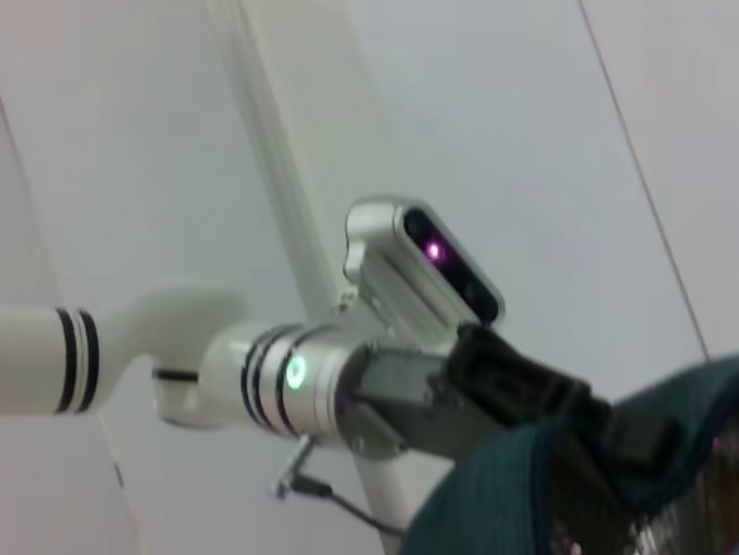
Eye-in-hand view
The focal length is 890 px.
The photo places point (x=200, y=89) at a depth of 1.47 m.
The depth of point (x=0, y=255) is 1.44 m.
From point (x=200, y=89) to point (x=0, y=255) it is 0.42 m.
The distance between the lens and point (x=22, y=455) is 1.42 m.
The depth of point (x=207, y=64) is 1.48 m.
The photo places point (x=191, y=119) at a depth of 1.47 m.
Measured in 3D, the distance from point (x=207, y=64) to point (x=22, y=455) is 0.69 m.
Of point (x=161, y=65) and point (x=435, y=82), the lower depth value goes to point (x=435, y=82).
